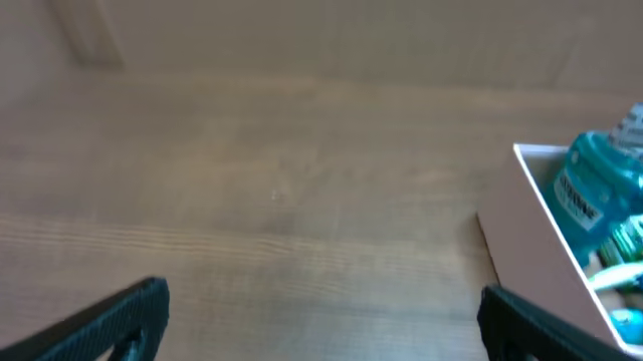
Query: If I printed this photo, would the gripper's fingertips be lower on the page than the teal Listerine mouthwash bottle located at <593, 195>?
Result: yes
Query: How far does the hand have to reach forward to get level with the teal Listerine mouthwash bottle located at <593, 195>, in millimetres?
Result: 159mm
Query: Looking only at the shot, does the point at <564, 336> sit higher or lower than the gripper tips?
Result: lower
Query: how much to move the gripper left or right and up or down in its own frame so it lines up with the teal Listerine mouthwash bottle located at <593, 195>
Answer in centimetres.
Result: right by 21.9cm, down by 5.2cm
